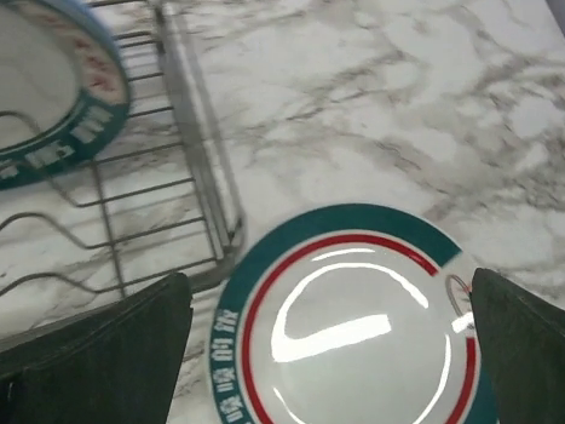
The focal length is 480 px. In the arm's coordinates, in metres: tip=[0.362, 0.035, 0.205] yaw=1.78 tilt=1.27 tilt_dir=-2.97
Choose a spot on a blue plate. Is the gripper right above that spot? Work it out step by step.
Blue plate: at (44, 81)
Where the gripper would land: (312, 358)
Offset right in the picture ~ -0.156 m
Offset up in the picture ~ 0.138 m
Picture right, in the arm's axes = (cos(yaw), sin(yaw)) = (cos(1.78), sin(1.78)) = (-0.208, 0.978)
Picture up, in the arm's axes = (-sin(yaw), cos(yaw)) = (-0.978, -0.208)
Move = offset right * picture right + offset up * picture up = -0.156 * (-0.208, 0.978) + 0.138 * (-0.978, -0.208) = (-0.103, -0.181) m
New position = tip + move = (0.362, 0.035) + (-0.103, -0.181) = (0.259, -0.146) m
Length of the move = sqrt((-0.103)**2 + (-0.181)**2) = 0.208 m
Lined up (within 0.02 m)? 0.208 >= 0.02, so no
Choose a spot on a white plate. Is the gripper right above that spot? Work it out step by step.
White plate: at (355, 399)
Where the gripper would land: (312, 358)
Offset right in the picture ~ 0.029 m
Offset up in the picture ~ -0.026 m
Picture right, in the arm's axes = (cos(yaw), sin(yaw)) = (cos(1.78), sin(1.78)) = (-0.208, 0.978)
Picture up, in the arm's axes = (-sin(yaw), cos(yaw)) = (-0.978, -0.208)
Move = offset right * picture right + offset up * picture up = 0.029 * (-0.208, 0.978) + (-0.026) * (-0.978, -0.208) = (0.019, 0.034) m
New position = tip + move = (0.362, 0.035) + (0.019, 0.034) = (0.381, 0.069) m
Length of the move = sqrt(0.019**2 + 0.034**2) = 0.039 m
Lined up (within 0.02 m)? 0.039 >= 0.02, so no
